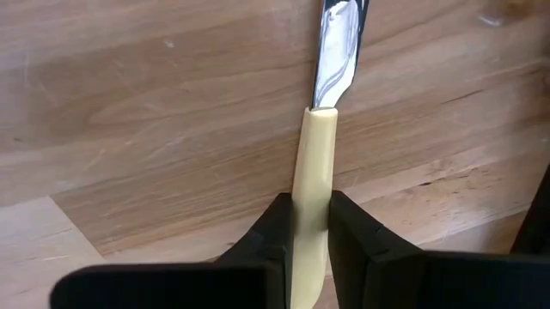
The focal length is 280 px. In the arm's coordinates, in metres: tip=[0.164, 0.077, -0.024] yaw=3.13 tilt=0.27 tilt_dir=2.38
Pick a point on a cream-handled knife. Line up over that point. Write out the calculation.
Cream-handled knife: pixel (313, 185)
Where the gripper would land: (307, 201)
Error right in the image: about -0.003 m
Error up in the image: about 0.019 m
Image right, in the arm's axes = (cos(yaw), sin(yaw)) = (cos(3.13), sin(3.13)) = (-1.000, 0.012)
Image up, in the arm's axes = (-sin(yaw), cos(yaw)) = (-0.012, -1.000)
Move = error right * image right + error up * image up = -0.003 * (-1.000, 0.012) + 0.019 * (-0.012, -1.000) = (0.003, -0.019) m
Goal = tip + move = (0.164, 0.077) + (0.003, -0.019) = (0.167, 0.058) m
Length of the move = sqrt(0.003^2 + (-0.019)^2) = 0.019 m
Lined up to begin with (within 0.02 m)? 0.019 < 0.02, so yes
